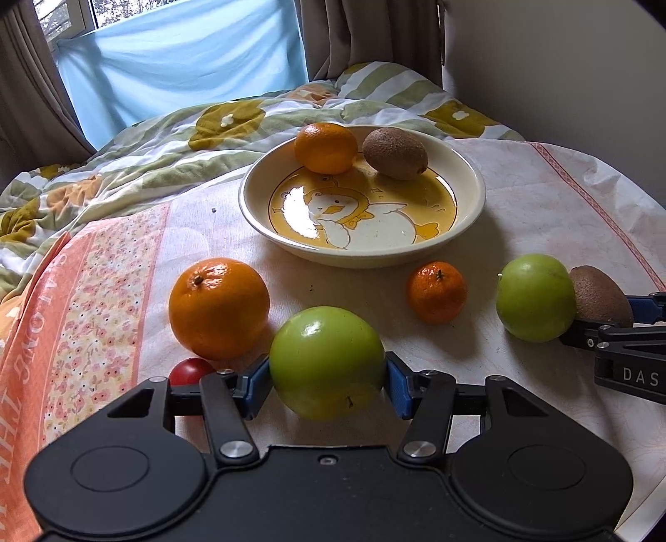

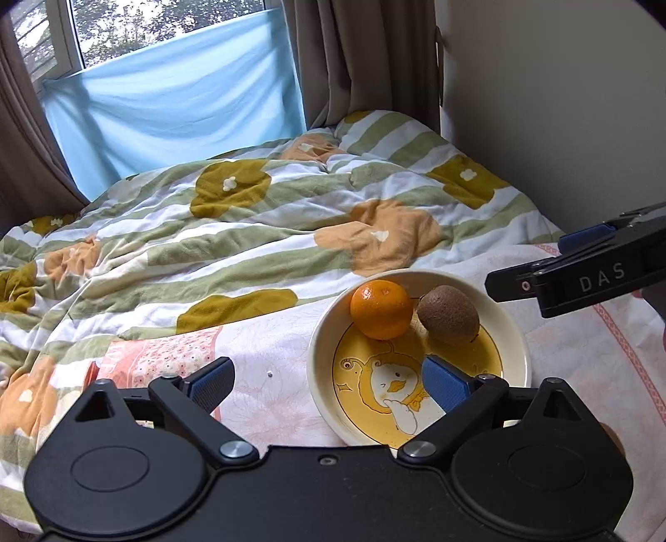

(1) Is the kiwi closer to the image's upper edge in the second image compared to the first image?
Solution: no
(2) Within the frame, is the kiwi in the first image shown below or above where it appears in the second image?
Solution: above
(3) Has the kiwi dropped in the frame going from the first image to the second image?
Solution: yes
